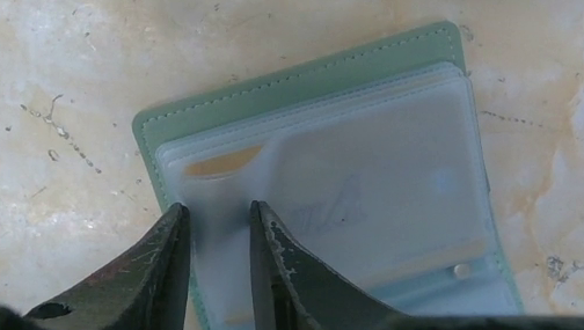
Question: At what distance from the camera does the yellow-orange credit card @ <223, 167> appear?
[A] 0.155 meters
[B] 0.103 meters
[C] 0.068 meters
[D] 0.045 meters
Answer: [A] 0.155 meters

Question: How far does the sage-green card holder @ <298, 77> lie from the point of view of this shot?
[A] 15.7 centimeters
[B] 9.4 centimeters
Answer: [A] 15.7 centimeters

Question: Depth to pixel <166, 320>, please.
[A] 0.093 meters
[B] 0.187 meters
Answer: [A] 0.093 meters

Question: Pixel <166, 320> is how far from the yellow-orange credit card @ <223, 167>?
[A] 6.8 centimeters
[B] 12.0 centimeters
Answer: [A] 6.8 centimeters

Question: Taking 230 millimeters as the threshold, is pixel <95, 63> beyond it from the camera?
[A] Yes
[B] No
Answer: [B] No

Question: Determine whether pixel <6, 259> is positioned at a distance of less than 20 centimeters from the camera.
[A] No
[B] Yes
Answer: [B] Yes

